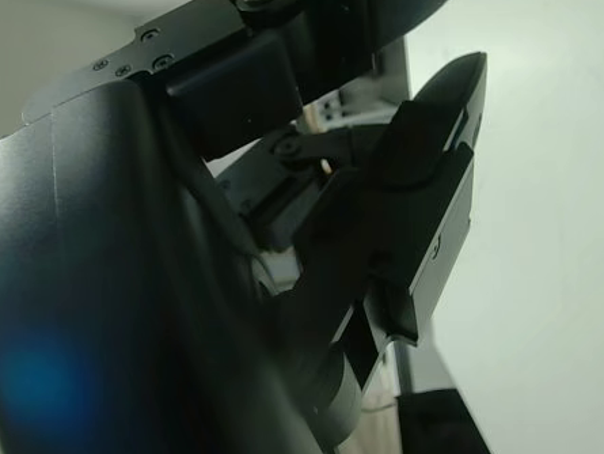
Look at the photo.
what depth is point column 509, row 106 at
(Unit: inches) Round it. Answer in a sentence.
The z-distance from the camera to point column 509, row 106 is 13 inches.

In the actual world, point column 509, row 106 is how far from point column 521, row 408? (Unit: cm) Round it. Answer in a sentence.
The distance from point column 509, row 106 to point column 521, row 408 is 34 centimeters.

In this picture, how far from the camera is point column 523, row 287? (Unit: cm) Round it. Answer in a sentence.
Point column 523, row 287 lies at roughly 40 centimeters from the camera.

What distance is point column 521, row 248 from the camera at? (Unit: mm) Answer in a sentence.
Point column 521, row 248 appears at a camera distance of 382 millimeters.

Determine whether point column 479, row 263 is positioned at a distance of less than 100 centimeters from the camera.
Yes

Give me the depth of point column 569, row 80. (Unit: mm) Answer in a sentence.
In this image, the depth of point column 569, row 80 is roughly 261 millimeters.

